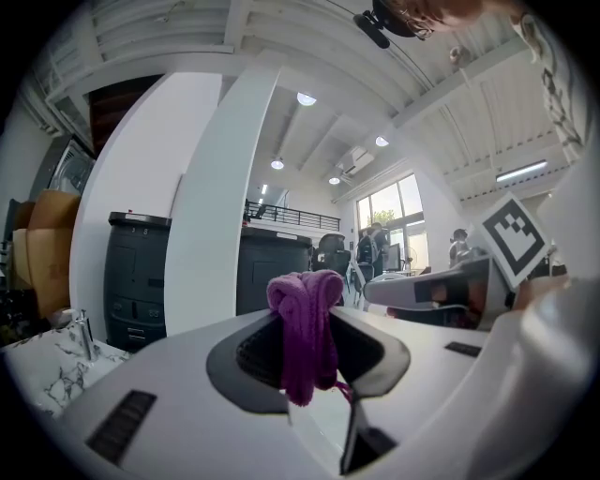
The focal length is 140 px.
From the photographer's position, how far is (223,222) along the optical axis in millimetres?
399

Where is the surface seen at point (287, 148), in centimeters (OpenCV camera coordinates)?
(-61.1, -371.6, 530.8)

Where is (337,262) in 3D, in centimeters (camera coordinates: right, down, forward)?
(33.6, 22.6, 129.7)

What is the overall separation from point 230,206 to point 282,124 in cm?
595.3

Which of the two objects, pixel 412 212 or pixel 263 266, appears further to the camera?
pixel 412 212

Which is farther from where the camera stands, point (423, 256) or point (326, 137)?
point (326, 137)

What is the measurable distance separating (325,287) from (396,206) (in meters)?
6.097

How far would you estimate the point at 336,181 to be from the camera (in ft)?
20.338

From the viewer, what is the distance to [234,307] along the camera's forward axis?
0.388 metres

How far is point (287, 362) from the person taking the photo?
0.084 meters

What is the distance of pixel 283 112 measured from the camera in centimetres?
408.3

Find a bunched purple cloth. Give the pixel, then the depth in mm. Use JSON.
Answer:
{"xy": [303, 327], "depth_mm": 85}

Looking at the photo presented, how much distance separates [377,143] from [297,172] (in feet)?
11.951

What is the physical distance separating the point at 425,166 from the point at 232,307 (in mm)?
2848

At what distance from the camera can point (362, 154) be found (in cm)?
483.0

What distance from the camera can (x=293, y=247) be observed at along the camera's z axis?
85.4cm

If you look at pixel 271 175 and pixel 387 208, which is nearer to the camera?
pixel 387 208

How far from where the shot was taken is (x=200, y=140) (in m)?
0.389
